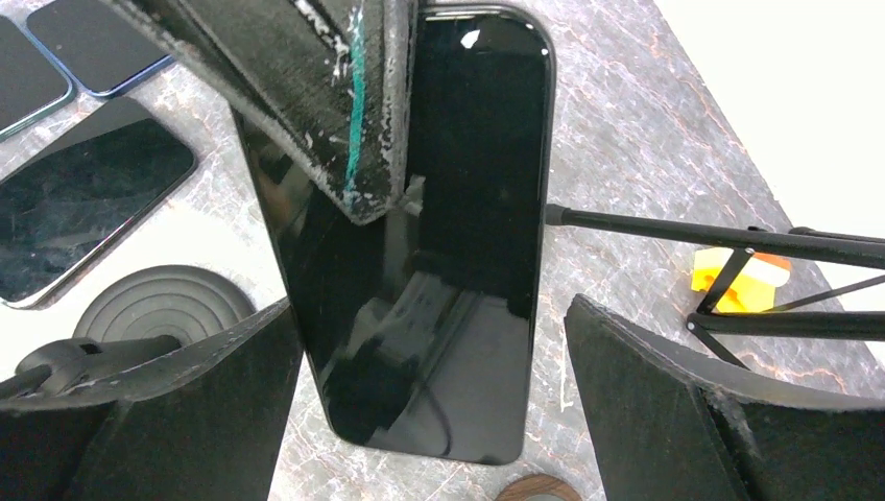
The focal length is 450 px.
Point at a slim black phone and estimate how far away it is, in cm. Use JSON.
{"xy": [413, 286], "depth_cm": 11.9}
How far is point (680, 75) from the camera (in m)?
0.46
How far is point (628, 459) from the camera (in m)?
0.10
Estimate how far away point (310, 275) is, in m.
0.12
